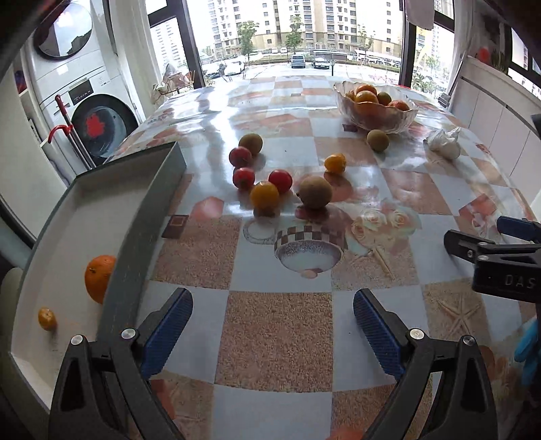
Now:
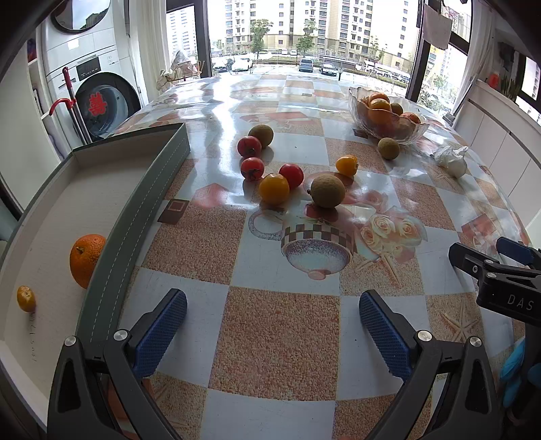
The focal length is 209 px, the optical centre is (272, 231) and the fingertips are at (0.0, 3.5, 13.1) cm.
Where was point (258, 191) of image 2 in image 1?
[251, 199]
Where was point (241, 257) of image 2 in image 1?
[238, 263]
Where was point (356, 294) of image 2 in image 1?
[348, 288]
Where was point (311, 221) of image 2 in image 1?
[301, 223]
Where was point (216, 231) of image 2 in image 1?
[215, 241]
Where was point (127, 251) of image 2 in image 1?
[135, 267]
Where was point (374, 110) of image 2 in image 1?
[359, 103]
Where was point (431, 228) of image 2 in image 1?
[425, 216]
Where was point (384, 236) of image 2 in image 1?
[375, 230]
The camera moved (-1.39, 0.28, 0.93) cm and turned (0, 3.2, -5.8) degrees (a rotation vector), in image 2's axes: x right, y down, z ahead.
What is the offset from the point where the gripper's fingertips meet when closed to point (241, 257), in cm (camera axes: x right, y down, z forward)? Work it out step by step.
Match in image 1: (238, 263)
Lens distortion: small
With the camera's turn undone = (238, 263) rotated by (0, -3.2, 5.8) degrees = (223, 259)
Shift in x = 223 - 241 = -18 px
Pixels from centre = 223 - 272 = -49 px
Depth = (focal length * move right - pixels from centre * move ahead) / shift = (209 * (-1.39) - (-49) * 0.93) / (-18) = (-290.51 - (-45.57)) / (-18) = -244.94 / (-18) = 13.6 cm
Right of the camera = (x - centre x) * depth / focal length = (241 - 272) * 13.6 / 209 = -2.0 cm
Down from the camera = (y - centre y) * depth / focal length = (257 - 231) * 13.6 / 209 = 1.7 cm
From the fingertips = (right, down, depth) - fingertips = (-2.0, 1.7, 13.6) - (0.0, 3.5, 13.1) = (-2.0, -1.8, 0.5) cm
Between the fingers? maybe
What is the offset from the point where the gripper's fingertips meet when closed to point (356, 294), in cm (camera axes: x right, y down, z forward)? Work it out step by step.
Match in image 1: (348, 288)
Lens distortion: too large to triangulate
Estimated depth: about 11.5 cm
Right of the camera: about 5.1 cm
Down from the camera: about 3.8 cm
From the fingertips = (right, down, depth) - fingertips = (5.1, 3.8, 11.5) - (0.0, 3.5, 13.1) = (5.1, 0.3, -1.6) cm
Between the fingers? no
